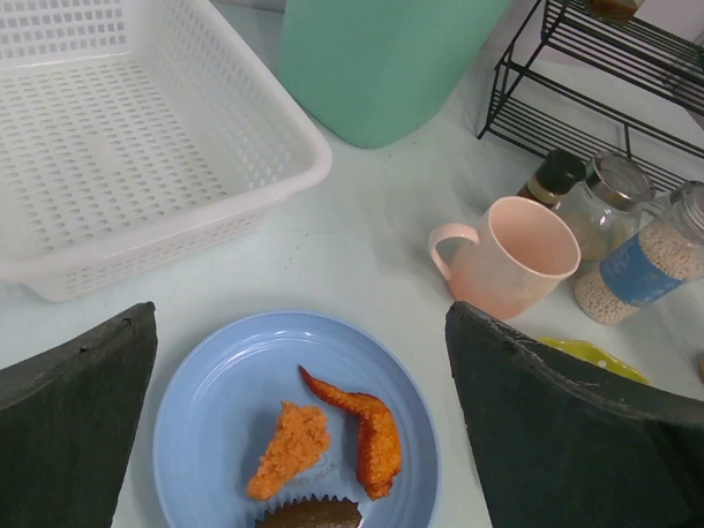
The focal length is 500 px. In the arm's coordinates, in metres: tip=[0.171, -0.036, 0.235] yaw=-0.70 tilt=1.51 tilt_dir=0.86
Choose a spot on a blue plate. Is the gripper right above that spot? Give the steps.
Blue plate: pixel (232, 383)
Where the gripper would land: (223, 480)
Gap right in the image ≈ 0.000 m
Gap up in the image ≈ 0.067 m
Image right, in the arm's axes = (cos(yaw), sin(yaw)) = (cos(-0.70), sin(-0.70)) = (0.765, -0.644)
Image up, in the arm's axes = (-sin(yaw), cos(yaw)) = (0.644, 0.765)
Move = gap right × image right + gap up × image up = 0.000 × (0.765, -0.644) + 0.067 × (0.644, 0.765) = (0.043, 0.051) m
New position = tip + move = (0.171, -0.036) + (0.043, 0.051) = (0.214, 0.015) m
Distance to move = √(0.043² + 0.051²) = 0.067 m
Lined up (within 0.02 m)? 0.067 ≥ 0.02, so no
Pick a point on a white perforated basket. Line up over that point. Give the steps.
White perforated basket: pixel (113, 141)
Where the gripper would land: (223, 480)
Gap right in the image ≈ -0.135 m
Gap up in the image ≈ 0.295 m
Image right, in the arm's axes = (cos(yaw), sin(yaw)) = (cos(-0.70), sin(-0.70)) = (0.765, -0.644)
Image up, in the arm's axes = (-sin(yaw), cos(yaw)) = (0.644, 0.765)
Move = gap right × image right + gap up × image up = -0.135 × (0.765, -0.644) + 0.295 × (0.644, 0.765) = (0.087, 0.313) m
New position = tip + move = (0.171, -0.036) + (0.087, 0.313) = (0.258, 0.277) m
Distance to move = √(0.087² + 0.313²) = 0.325 m
Already lined up (within 0.02 m)? 0.325 ≥ 0.02, so no
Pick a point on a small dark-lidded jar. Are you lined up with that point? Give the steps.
Small dark-lidded jar: pixel (552, 181)
Where the gripper would land: (223, 480)
Gap right in the image ≈ 0.282 m
Gap up in the image ≈ 0.265 m
Image right, in the arm's axes = (cos(yaw), sin(yaw)) = (cos(-0.70), sin(-0.70)) = (0.765, -0.644)
Image up, in the arm's axes = (-sin(yaw), cos(yaw)) = (0.644, 0.765)
Move = gap right × image right + gap up × image up = 0.282 × (0.765, -0.644) + 0.265 × (0.644, 0.765) = (0.386, 0.021) m
New position = tip + move = (0.171, -0.036) + (0.386, 0.021) = (0.557, -0.015) m
Distance to move = √(0.386² + 0.021²) = 0.387 m
Lined up (within 0.02 m)? 0.387 ≥ 0.02, so no
